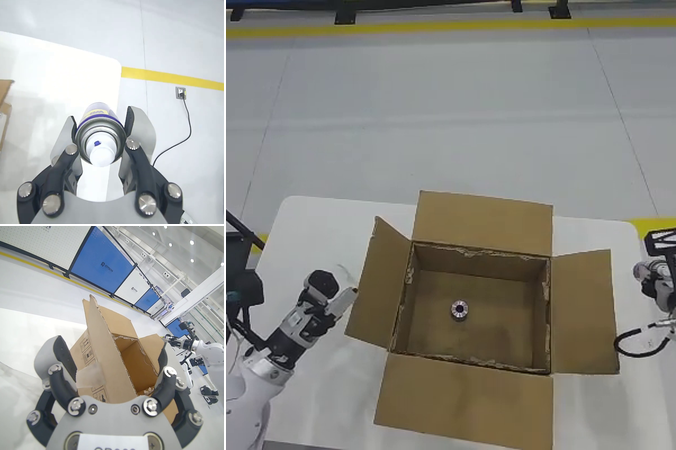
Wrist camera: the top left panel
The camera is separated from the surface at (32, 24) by 36 in.
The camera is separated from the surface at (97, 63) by 15 in.
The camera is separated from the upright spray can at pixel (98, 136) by 4 in.
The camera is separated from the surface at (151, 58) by 47 in.
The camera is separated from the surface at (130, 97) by 42 in.
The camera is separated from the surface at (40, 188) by 3 in.
